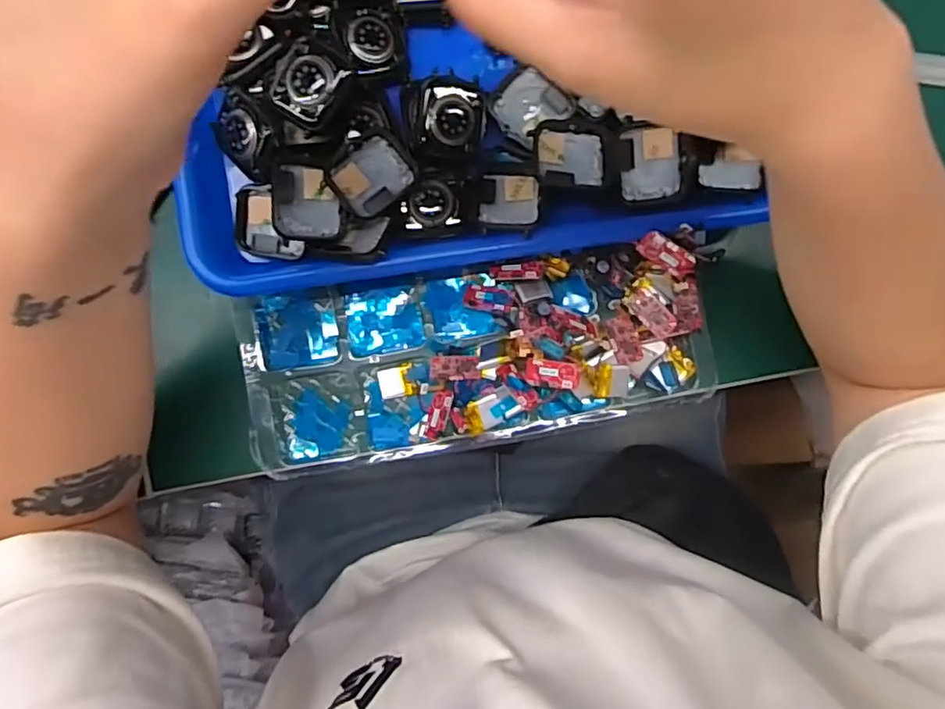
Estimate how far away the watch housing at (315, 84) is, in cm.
30.2
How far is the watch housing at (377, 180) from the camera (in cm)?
30.7
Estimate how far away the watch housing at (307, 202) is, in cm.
30.5
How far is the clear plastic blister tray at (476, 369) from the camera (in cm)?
33.3
